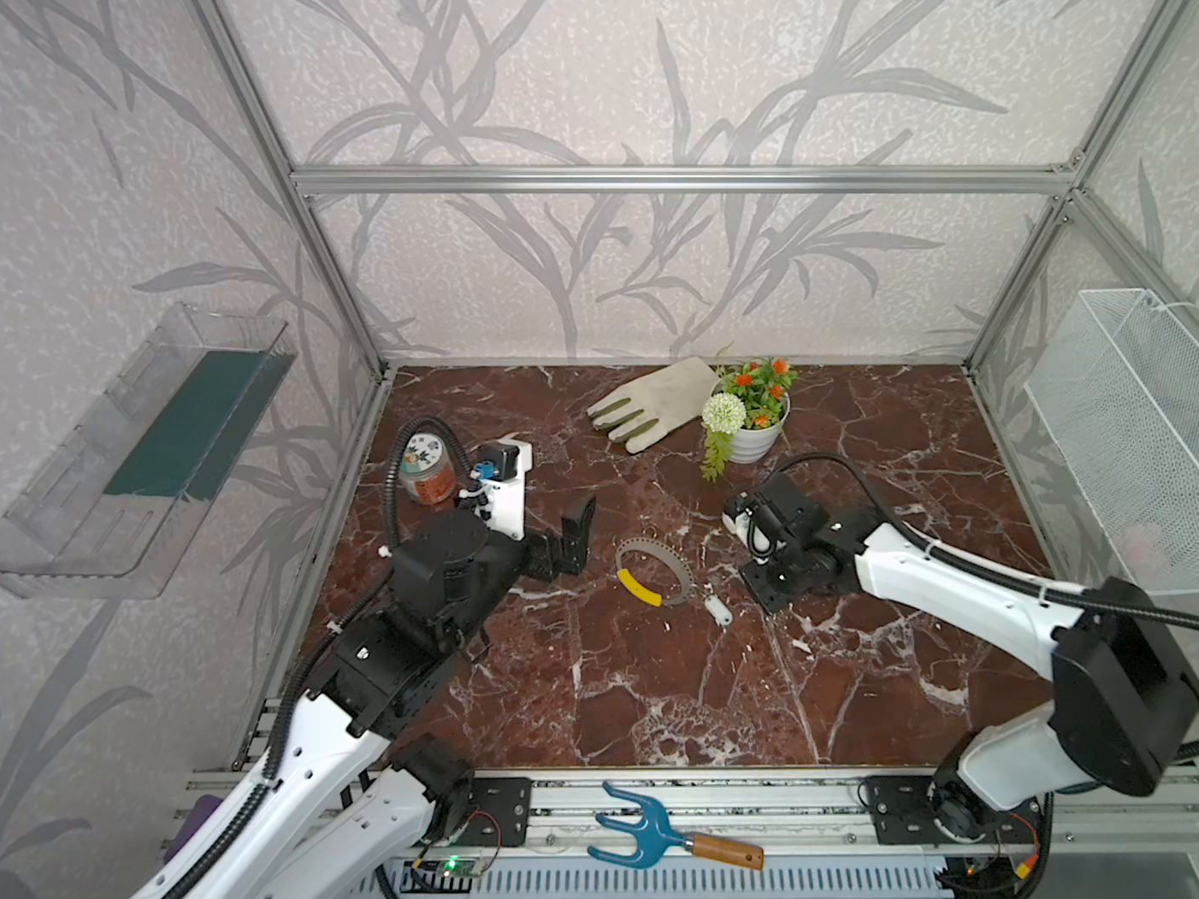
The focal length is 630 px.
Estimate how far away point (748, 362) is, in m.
1.01
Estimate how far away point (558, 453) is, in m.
1.10
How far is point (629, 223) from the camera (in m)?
1.06
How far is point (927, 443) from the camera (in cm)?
112.1
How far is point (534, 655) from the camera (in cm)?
87.7
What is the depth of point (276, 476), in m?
0.97
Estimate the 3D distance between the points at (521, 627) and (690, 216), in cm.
70.0
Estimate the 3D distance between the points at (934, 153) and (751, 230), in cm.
29.8
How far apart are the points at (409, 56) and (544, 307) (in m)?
0.46
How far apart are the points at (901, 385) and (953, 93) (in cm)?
50.7
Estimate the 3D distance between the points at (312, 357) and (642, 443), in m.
0.58
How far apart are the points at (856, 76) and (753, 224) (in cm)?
26.1
